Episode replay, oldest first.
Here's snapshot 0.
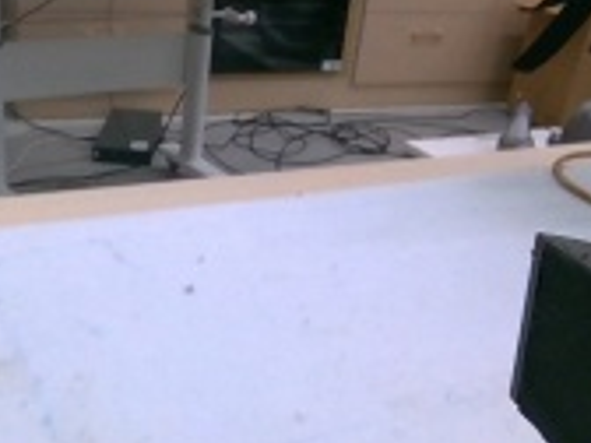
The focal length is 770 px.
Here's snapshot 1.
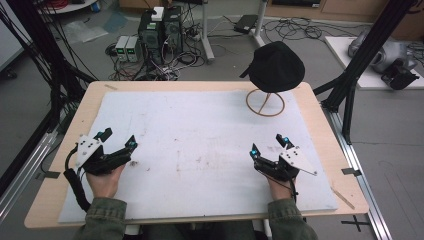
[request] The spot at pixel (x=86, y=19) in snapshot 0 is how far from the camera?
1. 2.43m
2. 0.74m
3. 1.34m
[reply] 1
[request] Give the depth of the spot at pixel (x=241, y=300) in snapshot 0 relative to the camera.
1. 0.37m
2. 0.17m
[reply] 1
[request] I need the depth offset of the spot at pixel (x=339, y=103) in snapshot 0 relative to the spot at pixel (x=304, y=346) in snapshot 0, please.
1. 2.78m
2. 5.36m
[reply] 1
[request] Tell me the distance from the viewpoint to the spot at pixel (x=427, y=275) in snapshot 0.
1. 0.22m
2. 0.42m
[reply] 2
